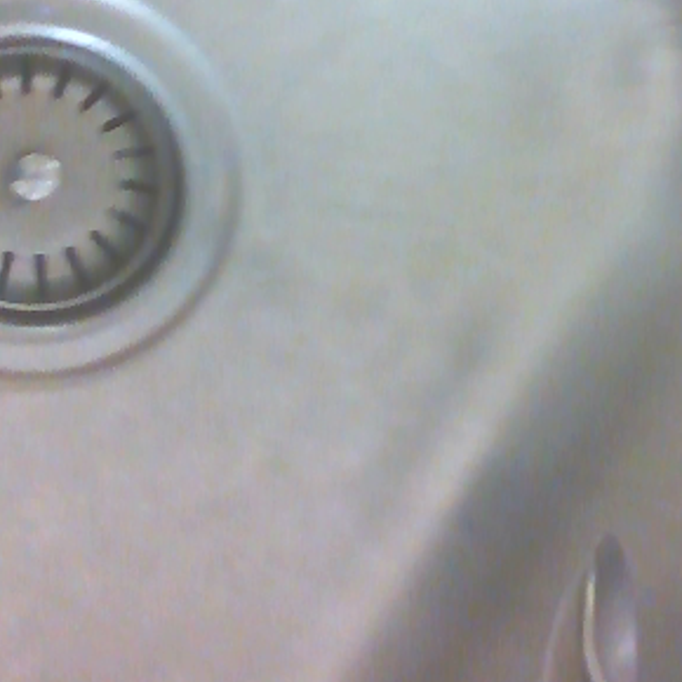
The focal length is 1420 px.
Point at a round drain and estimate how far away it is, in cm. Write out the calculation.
Position in the image: (55, 154)
Opposite edges: (45, 317), (57, 47)
Size in pixels = √((57 - 45)² + (317 - 47)²) = 270 px
Real size ≈ 7.8 cm
Distance from the camera = focal length · real size / size in pixels = 1420 · 7.8 / 270 = 41.0 cm
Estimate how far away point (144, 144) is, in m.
0.418
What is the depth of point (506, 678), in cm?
40.7
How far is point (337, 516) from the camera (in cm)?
43.7
